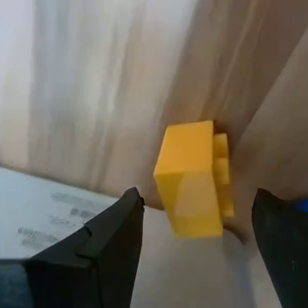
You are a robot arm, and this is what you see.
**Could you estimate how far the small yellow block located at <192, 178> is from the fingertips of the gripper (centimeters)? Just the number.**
2.1

